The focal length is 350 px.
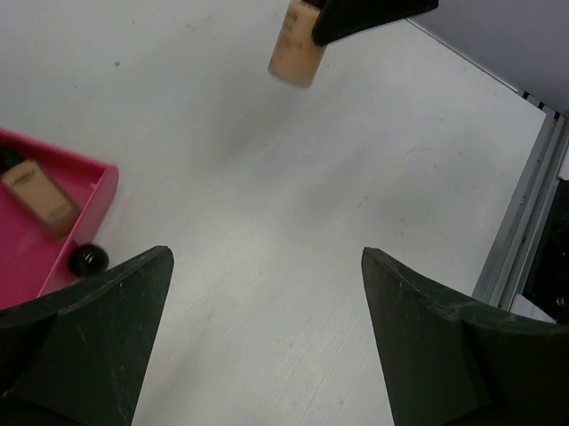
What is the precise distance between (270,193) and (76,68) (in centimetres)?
26.4

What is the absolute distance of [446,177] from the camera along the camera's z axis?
1.446 ft

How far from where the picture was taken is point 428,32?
568 mm

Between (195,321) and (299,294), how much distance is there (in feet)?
0.33

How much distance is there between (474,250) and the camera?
1.327 ft

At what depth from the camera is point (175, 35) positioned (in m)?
0.45

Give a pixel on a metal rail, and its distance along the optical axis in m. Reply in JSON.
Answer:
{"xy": [520, 223], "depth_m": 0.434}

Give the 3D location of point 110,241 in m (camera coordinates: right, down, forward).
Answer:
(-0.155, 0.024, 0.323)

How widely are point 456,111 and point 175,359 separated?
1.582 feet

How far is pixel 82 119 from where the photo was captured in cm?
36.8

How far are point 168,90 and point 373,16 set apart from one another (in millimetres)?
260

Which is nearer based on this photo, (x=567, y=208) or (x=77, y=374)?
(x=77, y=374)

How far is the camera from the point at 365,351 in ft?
1.08

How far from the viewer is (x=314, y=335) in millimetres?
327

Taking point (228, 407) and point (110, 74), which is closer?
point (228, 407)

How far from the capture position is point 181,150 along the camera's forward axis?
1.239ft

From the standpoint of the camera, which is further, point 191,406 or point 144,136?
point 144,136

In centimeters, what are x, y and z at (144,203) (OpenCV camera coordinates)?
(-13.2, -1.3, 34.5)
